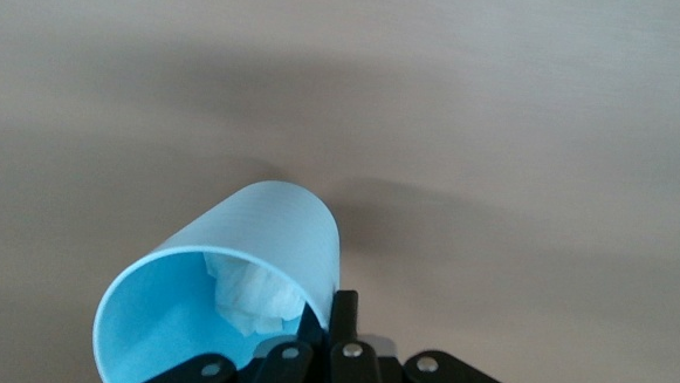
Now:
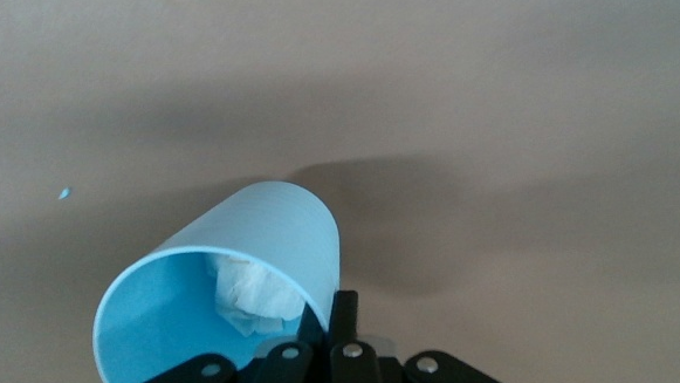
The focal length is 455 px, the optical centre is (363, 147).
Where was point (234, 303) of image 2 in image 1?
moved
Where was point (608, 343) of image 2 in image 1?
out of view
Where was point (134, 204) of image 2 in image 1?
out of view
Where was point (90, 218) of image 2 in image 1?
out of view
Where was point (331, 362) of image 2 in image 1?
on the gripper
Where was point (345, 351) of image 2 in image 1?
on the gripper
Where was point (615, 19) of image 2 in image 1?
[43, 175]
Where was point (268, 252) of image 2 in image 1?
moved
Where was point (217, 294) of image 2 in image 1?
moved
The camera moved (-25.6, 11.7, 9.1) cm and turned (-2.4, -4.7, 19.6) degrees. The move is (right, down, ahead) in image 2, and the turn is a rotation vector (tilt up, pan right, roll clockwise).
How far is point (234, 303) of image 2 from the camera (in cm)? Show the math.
Match in image 1: it moved, so can't triangulate
Depth by eye ≈ 19.7 cm
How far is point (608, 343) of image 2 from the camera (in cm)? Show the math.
Match in image 1: out of view, so can't triangulate
Depth by eye ≈ 23.4 cm
